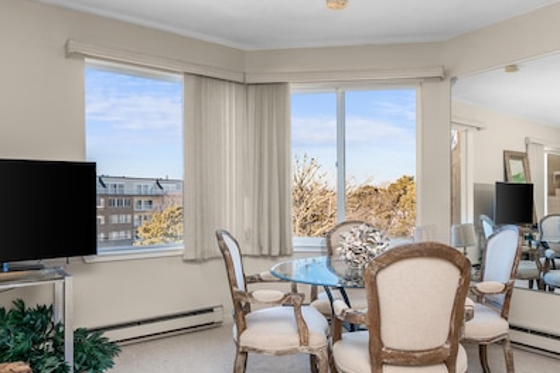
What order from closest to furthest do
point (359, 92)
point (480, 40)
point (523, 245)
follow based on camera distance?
point (523, 245), point (480, 40), point (359, 92)

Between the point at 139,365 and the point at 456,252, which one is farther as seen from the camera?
the point at 139,365

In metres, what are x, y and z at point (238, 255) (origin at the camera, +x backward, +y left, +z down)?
(-2.95, 0.26, 0.44)

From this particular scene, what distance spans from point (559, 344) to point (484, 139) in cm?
174

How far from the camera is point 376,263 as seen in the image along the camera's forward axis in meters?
1.91

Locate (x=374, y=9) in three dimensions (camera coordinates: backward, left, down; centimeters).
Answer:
(-359, -75, -141)

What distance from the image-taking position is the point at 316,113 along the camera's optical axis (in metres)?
4.67

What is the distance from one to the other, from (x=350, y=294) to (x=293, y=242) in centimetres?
93

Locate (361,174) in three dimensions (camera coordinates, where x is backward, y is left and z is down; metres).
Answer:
(-4.58, -0.83, -0.12)

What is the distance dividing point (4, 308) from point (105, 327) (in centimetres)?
73

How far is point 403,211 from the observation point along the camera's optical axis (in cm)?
447

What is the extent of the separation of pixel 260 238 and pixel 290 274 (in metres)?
1.61

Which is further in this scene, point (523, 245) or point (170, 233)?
point (170, 233)

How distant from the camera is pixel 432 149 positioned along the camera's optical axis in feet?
13.9

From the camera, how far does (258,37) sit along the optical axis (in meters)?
4.30

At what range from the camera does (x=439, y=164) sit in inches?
165

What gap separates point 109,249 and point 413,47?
3298mm

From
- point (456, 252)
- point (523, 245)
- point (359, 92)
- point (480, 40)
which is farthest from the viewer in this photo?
point (359, 92)

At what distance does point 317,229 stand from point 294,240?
0.26m

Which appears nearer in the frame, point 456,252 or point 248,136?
point 456,252

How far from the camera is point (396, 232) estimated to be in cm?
448

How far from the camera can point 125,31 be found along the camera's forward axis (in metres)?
3.95

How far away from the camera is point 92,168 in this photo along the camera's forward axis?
345 centimetres
